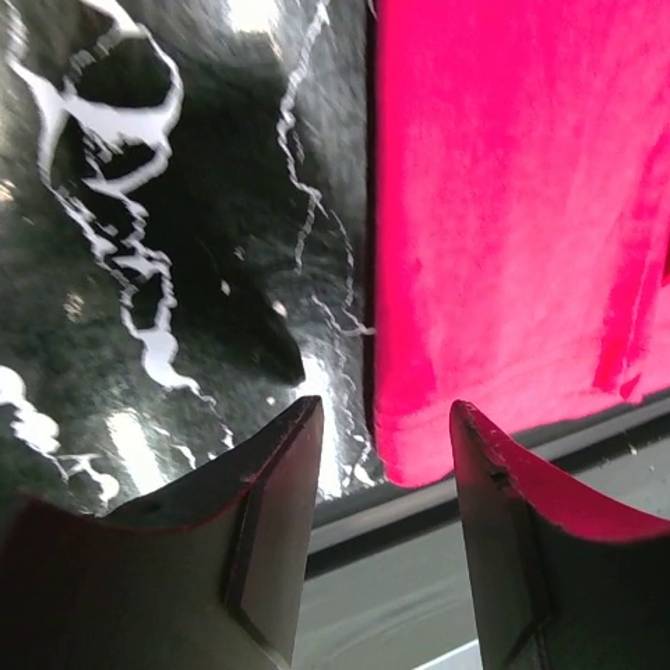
- Sideways, where's the red cloth seen at (588,154) compared to the fingertips?
- 5.3 cm to the right
- How far does the arm still need to advance before the fingertips are even with the red cloth seen at (588,154)?
- 4.9 cm
